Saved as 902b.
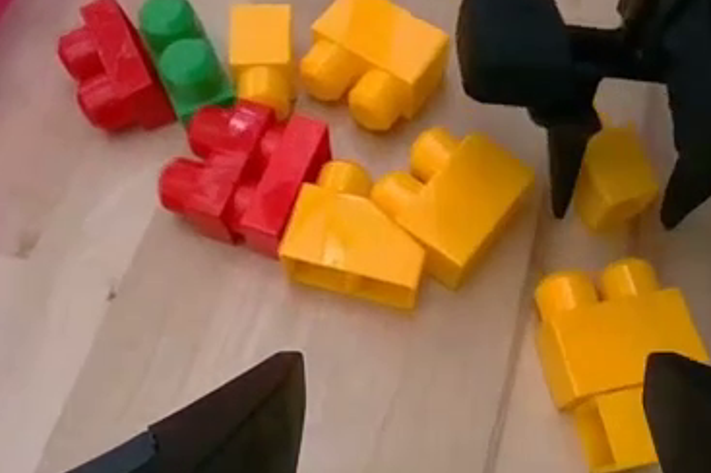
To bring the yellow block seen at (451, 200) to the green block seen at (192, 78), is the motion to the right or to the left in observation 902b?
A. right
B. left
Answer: B. left
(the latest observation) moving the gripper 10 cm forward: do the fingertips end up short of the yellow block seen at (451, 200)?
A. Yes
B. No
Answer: A. Yes
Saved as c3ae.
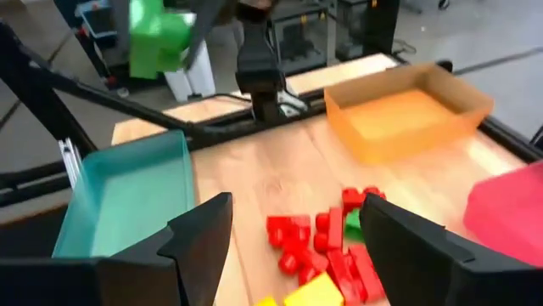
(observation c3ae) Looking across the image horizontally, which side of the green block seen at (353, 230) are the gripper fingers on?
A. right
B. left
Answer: B. left
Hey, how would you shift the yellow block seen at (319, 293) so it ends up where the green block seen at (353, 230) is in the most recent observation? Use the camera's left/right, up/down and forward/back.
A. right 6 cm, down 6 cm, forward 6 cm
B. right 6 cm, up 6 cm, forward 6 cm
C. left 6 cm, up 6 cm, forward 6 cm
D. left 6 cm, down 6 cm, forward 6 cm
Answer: B. right 6 cm, up 6 cm, forward 6 cm
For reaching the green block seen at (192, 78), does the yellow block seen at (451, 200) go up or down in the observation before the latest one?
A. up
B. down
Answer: A. up
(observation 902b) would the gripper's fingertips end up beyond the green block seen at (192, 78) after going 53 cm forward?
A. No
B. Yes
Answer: B. Yes
